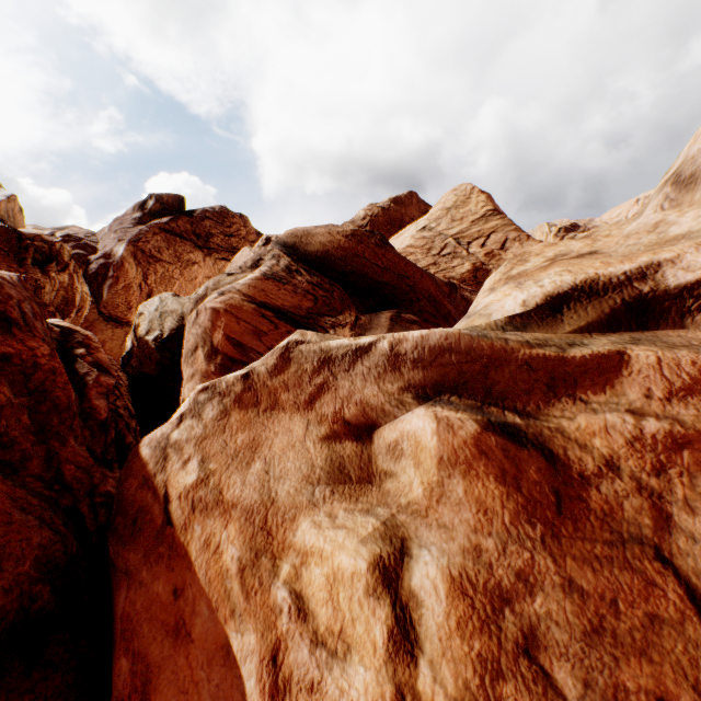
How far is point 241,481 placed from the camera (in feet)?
15.9

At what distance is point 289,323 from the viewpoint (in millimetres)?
10203

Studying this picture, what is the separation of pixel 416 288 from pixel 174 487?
930 centimetres

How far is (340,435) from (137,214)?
3917 cm

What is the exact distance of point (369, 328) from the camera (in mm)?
10266

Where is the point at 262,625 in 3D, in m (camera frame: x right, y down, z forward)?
(-0.96, 3.01, 3.83)

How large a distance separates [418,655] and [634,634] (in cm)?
175

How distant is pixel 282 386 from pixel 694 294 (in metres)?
5.03

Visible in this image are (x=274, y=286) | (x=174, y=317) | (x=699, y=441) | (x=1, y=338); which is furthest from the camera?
(x=174, y=317)

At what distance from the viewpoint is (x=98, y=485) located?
668 cm

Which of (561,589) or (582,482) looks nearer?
(561,589)

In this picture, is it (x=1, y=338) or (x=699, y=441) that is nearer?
(x=699, y=441)

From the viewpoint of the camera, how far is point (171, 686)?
3.90 m

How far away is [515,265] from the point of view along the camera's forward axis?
240 inches

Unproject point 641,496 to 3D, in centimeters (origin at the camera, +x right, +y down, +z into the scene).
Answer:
(258, 130, 311)

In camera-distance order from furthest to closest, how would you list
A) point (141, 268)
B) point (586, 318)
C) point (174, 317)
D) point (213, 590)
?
point (141, 268), point (174, 317), point (213, 590), point (586, 318)

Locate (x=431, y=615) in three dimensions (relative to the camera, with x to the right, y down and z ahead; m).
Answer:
(0.75, 2.45, 3.25)

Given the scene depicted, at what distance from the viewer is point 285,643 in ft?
11.9

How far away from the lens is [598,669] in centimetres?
276

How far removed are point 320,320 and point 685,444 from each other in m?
8.74

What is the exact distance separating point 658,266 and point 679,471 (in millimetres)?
2051

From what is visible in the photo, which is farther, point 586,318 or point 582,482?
point 586,318

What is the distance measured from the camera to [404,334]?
4.56 meters
